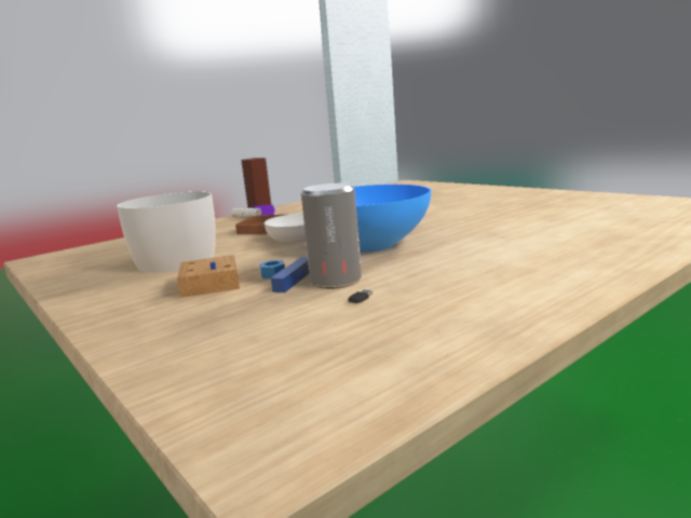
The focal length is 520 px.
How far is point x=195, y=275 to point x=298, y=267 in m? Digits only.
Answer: 0.130
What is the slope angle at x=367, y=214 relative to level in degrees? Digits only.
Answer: 79
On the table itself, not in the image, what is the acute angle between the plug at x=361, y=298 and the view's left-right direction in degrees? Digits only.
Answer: 54
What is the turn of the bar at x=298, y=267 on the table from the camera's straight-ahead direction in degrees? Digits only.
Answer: 21
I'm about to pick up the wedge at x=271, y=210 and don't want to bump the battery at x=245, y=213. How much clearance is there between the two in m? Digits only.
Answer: 0.008
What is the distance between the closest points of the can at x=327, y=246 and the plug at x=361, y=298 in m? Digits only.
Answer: 0.033
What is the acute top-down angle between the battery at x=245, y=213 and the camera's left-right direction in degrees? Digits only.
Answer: 31
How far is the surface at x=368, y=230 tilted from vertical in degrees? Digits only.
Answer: 34
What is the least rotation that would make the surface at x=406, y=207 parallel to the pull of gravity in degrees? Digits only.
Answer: 10
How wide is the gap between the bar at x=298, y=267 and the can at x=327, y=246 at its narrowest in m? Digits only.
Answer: 0.017
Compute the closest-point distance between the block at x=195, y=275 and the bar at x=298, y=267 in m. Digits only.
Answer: 0.052
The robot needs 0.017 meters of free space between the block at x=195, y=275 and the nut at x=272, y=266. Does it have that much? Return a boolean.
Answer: True
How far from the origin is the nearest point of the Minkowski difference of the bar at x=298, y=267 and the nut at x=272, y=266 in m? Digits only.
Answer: 0.014
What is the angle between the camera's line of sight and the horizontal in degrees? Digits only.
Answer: 16
